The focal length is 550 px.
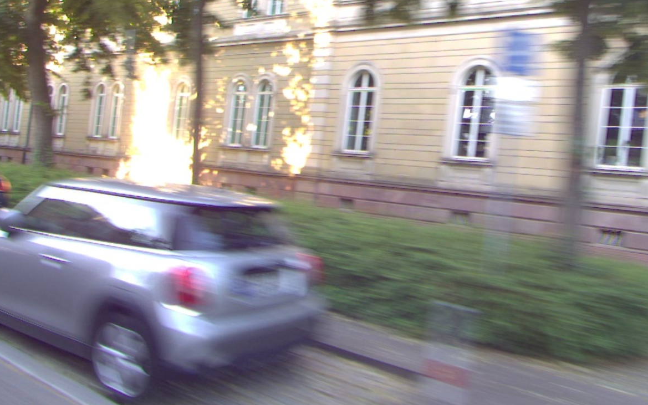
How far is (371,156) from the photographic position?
2177 cm

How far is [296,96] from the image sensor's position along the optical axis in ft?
83.7

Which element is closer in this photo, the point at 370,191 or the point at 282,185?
the point at 370,191

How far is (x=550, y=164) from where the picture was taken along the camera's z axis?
17.4 meters

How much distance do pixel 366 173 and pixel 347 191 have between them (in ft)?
3.69

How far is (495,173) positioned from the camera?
18.6 metres

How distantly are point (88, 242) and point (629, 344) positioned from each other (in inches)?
198

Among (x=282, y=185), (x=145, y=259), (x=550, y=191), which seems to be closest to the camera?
(x=145, y=259)

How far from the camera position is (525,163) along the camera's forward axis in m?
17.9

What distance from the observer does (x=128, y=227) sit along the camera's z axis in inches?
180

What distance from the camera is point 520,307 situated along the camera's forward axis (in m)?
5.02

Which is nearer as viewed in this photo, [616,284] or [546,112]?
[616,284]

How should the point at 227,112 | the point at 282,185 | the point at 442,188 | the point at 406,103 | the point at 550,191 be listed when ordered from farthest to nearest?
the point at 227,112 → the point at 282,185 → the point at 406,103 → the point at 442,188 → the point at 550,191

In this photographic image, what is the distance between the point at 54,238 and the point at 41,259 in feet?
0.67

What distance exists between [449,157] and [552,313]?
597 inches

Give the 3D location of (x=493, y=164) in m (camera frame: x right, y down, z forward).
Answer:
(5.90, -1.29, 18.53)

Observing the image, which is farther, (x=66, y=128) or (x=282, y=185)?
(x=66, y=128)

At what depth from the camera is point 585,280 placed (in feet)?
17.8

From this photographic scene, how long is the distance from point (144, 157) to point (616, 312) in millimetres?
30316

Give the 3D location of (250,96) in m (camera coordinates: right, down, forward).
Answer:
(-3.49, -5.00, 27.42)

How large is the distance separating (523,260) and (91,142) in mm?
34947

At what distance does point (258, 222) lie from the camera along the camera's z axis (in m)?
4.51

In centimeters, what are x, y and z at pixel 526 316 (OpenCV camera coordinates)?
(194, 104, 503)
